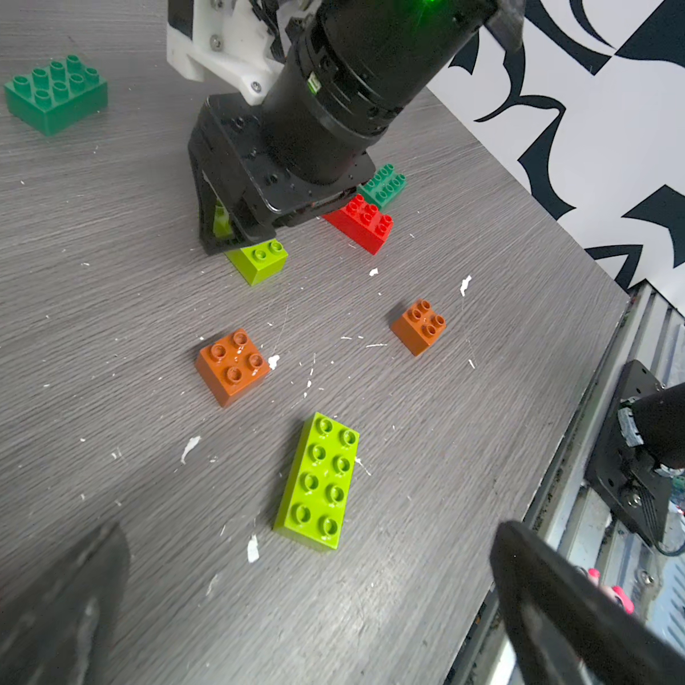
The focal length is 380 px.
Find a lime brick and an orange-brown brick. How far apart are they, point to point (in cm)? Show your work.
Lime brick: pixel (321, 474), depth ≈ 21.8 cm
Orange-brown brick: pixel (230, 362), depth ≈ 22.8 cm
Difference in the image plane ≈ 8.0 cm
Depth difference = 22.8 - 21.8 = 1.0 cm
Straight-line distance = √(difference in the image plane² + depth difference²) = √(8.0² + 1.0²) = 8.1 cm
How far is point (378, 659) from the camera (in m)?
0.201
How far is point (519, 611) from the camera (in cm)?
8.0
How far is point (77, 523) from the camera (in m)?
0.178
